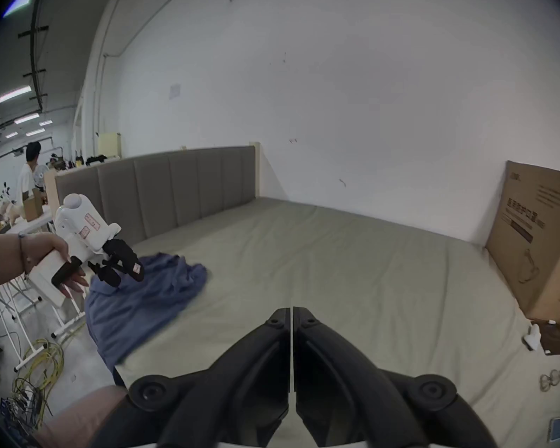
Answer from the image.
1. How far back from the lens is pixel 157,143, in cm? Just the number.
196.9
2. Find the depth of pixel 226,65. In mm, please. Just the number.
1208
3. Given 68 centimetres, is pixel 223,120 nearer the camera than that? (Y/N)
N
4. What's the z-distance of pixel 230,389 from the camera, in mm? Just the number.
46
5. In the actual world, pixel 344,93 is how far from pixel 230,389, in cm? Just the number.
121.1
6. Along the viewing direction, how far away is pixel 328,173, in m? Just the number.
1.117
